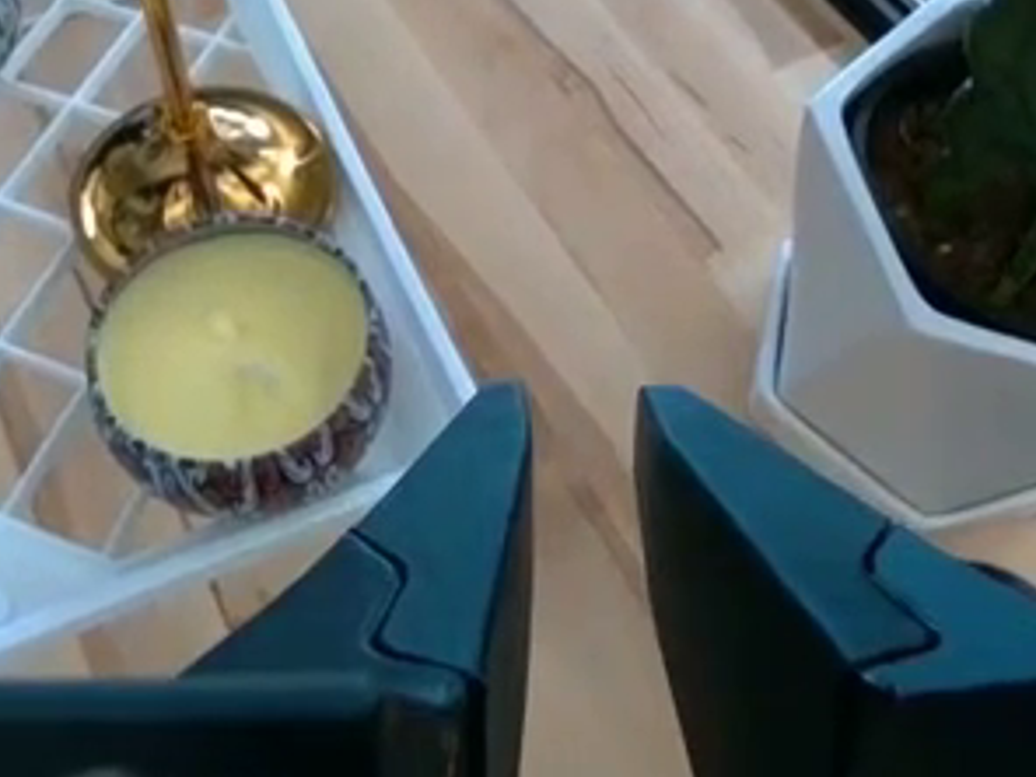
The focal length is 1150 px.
<question>Say someone nudges the small round candle jar at (236,351) straight away from the middle of the picture. Would it slide left or right?</question>
<answer>left</answer>
<question>Moving sideways at a steady speed, the small round candle jar at (236,351) would exit the picture quickest by heading which way, left or right?</question>
<answer>left</answer>
